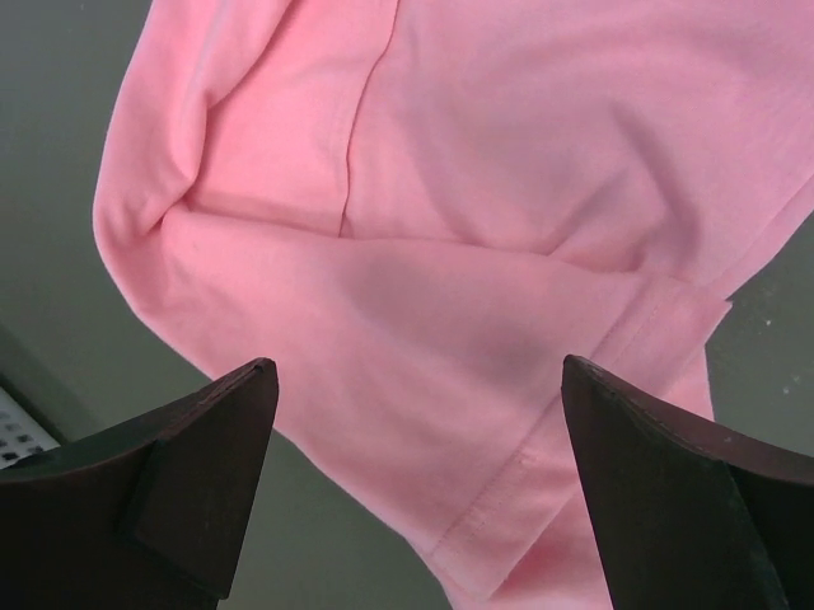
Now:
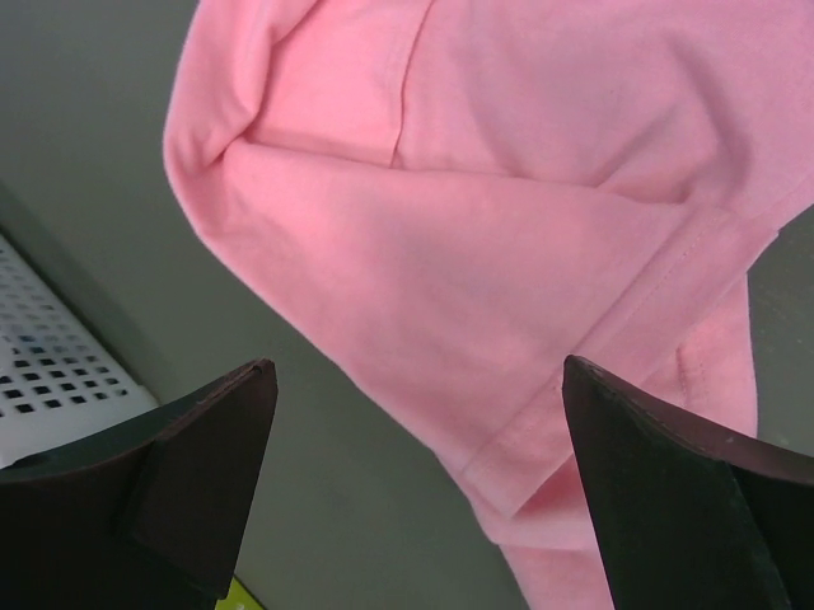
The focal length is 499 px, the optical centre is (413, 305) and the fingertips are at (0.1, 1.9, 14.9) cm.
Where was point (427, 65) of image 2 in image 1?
[372, 130]
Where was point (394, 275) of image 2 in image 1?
[349, 344]
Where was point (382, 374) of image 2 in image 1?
[340, 451]
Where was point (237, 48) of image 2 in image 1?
[172, 112]
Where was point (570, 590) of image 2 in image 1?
out of view
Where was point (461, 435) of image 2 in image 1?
[427, 516]
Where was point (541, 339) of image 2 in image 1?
[505, 410]
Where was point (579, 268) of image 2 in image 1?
[539, 338]
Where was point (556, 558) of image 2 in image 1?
out of view
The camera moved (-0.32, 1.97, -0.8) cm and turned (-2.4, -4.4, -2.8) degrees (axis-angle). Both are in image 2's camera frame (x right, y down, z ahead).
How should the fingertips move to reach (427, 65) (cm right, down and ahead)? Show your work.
Match in image 1: (372, 130)
Lens distortion: small
Corrected for the turn = (372, 130) rotated by (2.4, 4.4, 2.8) degrees = (419, 106)
Disparity in y = 106 - 65 = 41 px
Pixels from centre = 106 - 305 = -199 px
Depth = (focal length × move down - pixels from centre × move ahead) / disparity = (499 × 1.97 - (-199) × (-0.8)) / 41 = (983.03 - 159.2) / 41 = 823.83 / 41 = 20.1 cm
Right of the camera = (x - centre x) × depth / focal length = (427 - 413) × 20.1 / 499 = 0.6 cm
Down from the camera = (y - centre y) × depth / focal length = (65 - 305) × 20.1 / 499 = -9.7 cm
From the fingertips = (right, down, depth) - fingertips = (0.6, -9.7, 20.1) - (0.1, 1.9, 14.9) = (0.5, -11.6, 5.2) cm
Would the fingertips close on that exact spot? no
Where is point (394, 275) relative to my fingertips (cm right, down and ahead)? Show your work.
Match in image 1: (349, 344)
Lens distortion: small
Corrected for the turn = (349, 344) rotated by (2.4, 4.4, 2.8) degrees = (386, 321)
Disparity in y = 321 - 275 = 46 px
Pixels from centre = 321 - 305 = 16 px
Depth = (focal length × move down - pixels from centre × move ahead) / disparity = (499 × 1.97 - 16 × (-0.8)) / 46 = (983.03 - (-12.8)) / 46 = 995.83 / 46 = 21.6 cm
Right of the camera = (x - centre x) × depth / focal length = (394 - 413) × 21.6 / 499 = -0.8 cm
Down from the camera = (y - centre y) × depth / focal length = (275 - 305) × 21.6 / 499 = -1.3 cm
From the fingertips = (right, down, depth) - fingertips = (-0.8, -1.3, 21.6) - (0.1, 1.9, 14.9) = (-0.9, -3.2, 6.7) cm
Would the fingertips close on that exact spot? no
